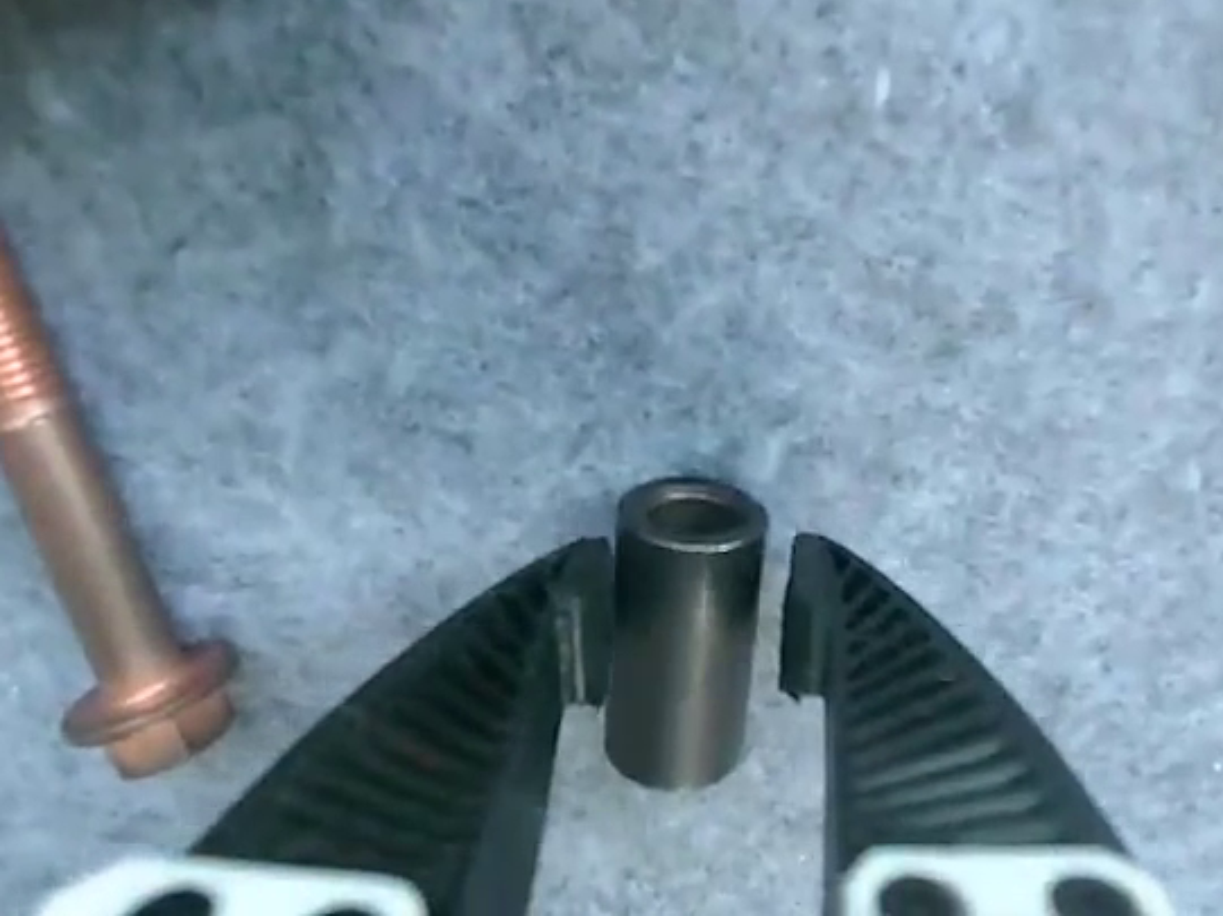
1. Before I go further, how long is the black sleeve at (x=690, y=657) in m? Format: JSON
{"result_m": 0.035}
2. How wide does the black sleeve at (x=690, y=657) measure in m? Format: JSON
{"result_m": 0.015}
